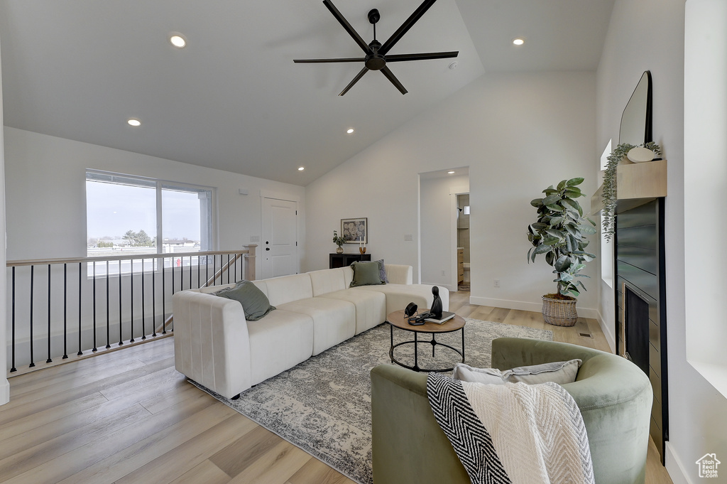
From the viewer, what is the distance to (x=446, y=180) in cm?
650

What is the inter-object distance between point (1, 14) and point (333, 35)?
282 centimetres

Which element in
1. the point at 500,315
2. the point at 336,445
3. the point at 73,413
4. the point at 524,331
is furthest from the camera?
the point at 500,315

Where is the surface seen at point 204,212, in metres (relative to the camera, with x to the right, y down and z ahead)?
(-2.90, -0.54, 5.50)

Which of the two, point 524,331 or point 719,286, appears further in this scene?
point 524,331

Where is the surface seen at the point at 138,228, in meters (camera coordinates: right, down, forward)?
(-3.40, -0.20, 4.55)

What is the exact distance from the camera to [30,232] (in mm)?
3596

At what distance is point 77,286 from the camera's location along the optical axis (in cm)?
395

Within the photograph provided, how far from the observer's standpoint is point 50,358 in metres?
2.85

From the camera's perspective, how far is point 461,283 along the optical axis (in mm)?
7227

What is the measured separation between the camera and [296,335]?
8.50ft

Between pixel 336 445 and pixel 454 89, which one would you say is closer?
pixel 336 445

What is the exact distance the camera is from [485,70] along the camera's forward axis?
4793 millimetres

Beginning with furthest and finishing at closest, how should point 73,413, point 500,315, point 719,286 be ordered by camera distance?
point 500,315 > point 73,413 > point 719,286

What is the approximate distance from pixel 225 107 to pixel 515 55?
13.1 feet

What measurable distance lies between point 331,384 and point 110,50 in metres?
3.71

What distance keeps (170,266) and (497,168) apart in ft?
18.0

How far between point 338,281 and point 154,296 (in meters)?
2.72

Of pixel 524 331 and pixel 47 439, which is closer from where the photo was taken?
pixel 47 439

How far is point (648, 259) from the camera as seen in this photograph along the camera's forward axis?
1.75m

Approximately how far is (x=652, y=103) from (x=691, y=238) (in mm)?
945

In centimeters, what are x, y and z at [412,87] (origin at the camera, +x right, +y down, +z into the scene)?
(78, -244, 478)

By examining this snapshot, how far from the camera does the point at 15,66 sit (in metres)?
2.83
